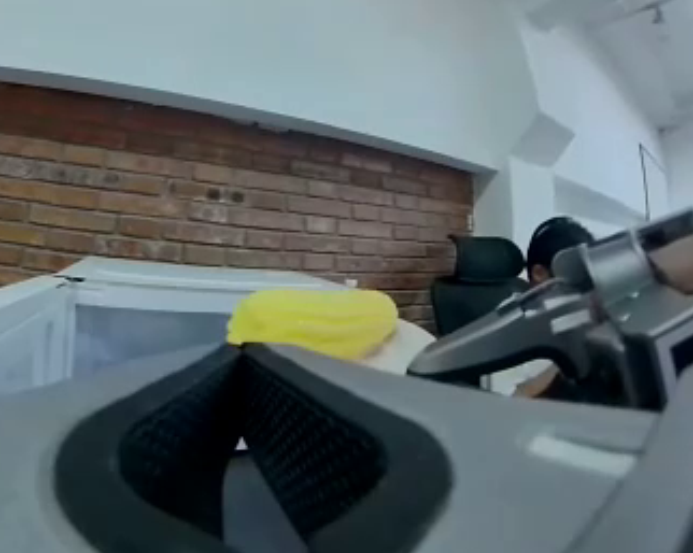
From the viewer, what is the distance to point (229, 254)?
871mm

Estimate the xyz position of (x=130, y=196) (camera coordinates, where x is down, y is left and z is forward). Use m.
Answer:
(-0.188, 0.551, 0.694)

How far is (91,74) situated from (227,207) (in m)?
0.51

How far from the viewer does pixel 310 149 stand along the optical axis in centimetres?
98.1

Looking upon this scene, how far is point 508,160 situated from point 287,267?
1016mm

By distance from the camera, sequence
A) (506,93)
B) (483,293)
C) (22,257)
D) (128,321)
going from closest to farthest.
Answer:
(128,321), (22,257), (483,293), (506,93)

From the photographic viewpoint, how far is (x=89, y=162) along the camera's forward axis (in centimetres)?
61.7

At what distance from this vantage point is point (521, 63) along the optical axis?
1163 mm

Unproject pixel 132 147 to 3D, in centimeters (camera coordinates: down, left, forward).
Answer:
(-32.5, 55.2, 67.5)

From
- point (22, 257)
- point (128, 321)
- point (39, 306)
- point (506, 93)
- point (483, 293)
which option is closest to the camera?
point (39, 306)

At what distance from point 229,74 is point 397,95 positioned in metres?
0.58

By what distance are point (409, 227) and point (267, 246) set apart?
0.57m

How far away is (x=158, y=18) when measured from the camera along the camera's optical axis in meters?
0.55

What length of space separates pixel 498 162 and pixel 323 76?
2.848 feet

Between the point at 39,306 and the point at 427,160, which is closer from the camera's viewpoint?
the point at 39,306

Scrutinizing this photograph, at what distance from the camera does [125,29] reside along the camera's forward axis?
1.666 feet

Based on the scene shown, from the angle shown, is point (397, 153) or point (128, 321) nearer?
point (128, 321)

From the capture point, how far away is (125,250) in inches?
27.87

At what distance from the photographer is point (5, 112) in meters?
0.46

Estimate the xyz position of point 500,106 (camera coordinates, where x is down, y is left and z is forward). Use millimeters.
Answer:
(-677, -698, 1281)

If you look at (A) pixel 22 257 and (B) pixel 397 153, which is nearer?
(A) pixel 22 257

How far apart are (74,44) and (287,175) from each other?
70.1 centimetres

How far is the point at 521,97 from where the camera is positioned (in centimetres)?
119.6
